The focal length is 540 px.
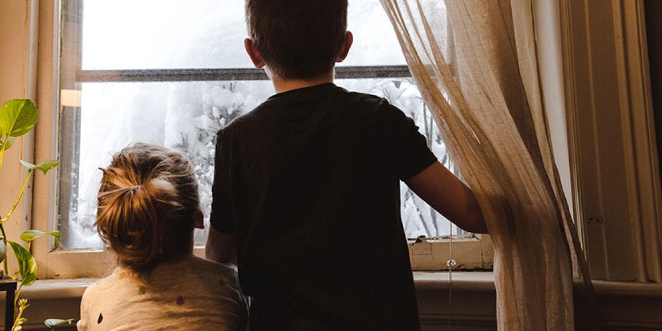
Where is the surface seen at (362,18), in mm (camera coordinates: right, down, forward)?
(79, -370, 1357)

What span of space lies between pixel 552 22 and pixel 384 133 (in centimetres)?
55

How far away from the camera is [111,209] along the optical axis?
843mm

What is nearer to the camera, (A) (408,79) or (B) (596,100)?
(B) (596,100)

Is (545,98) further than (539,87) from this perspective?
Yes

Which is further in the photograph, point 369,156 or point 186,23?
point 186,23

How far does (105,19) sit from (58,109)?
26cm

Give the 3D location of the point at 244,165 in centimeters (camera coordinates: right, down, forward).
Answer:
(-14, 0, 89)

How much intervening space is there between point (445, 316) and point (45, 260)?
3.01 ft

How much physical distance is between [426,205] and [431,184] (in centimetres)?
43

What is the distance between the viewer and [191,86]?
1.35m

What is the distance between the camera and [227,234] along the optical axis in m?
0.97

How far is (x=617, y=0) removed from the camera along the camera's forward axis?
1102mm

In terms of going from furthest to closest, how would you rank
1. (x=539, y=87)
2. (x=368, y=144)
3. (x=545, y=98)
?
(x=545, y=98)
(x=539, y=87)
(x=368, y=144)

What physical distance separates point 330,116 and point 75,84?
796 millimetres

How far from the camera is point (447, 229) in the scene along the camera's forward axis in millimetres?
1306

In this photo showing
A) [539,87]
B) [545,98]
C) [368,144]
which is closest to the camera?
[368,144]

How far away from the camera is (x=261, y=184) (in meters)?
0.87

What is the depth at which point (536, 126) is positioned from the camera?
102cm

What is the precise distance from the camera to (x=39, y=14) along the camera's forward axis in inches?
51.7

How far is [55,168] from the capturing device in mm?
1306

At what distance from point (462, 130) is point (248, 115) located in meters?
0.37

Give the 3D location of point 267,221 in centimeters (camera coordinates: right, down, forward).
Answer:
(-10, 9, 86)
